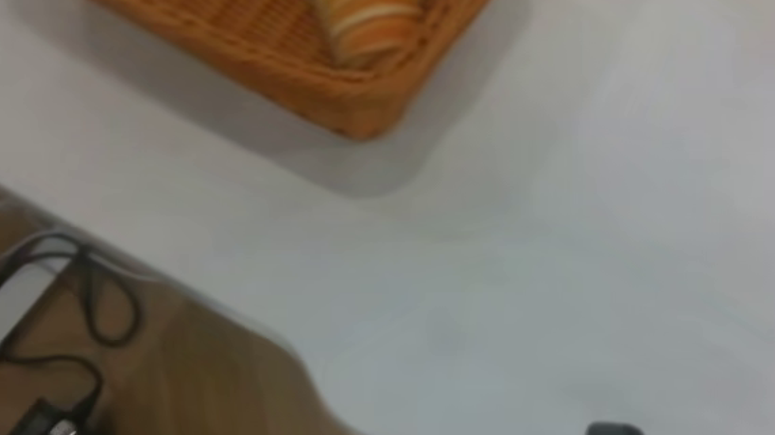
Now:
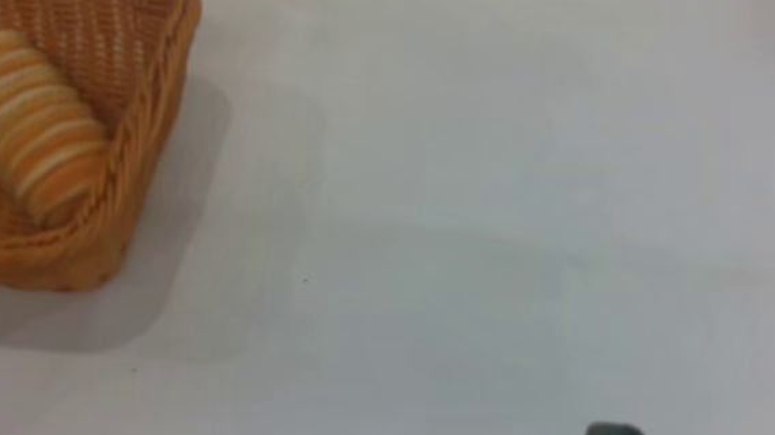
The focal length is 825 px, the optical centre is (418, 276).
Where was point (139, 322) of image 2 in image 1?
[390, 182]
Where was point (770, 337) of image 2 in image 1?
out of view
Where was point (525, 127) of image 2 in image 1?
out of view
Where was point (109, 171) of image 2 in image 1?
[422, 36]
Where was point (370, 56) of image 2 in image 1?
[684, 5]
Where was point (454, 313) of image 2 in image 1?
[679, 279]
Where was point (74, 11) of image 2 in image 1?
out of view
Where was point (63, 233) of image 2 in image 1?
[368, 77]
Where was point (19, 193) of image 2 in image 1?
[334, 32]
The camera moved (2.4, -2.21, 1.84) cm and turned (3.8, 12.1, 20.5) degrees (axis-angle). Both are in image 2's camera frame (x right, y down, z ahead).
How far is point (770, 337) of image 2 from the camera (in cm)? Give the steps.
Same point in image 1: out of view, so can't triangulate
Estimated depth: about 48.6 cm
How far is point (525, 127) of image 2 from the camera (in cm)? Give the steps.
Same point in image 1: out of view, so can't triangulate
Estimated depth: about 55.4 cm
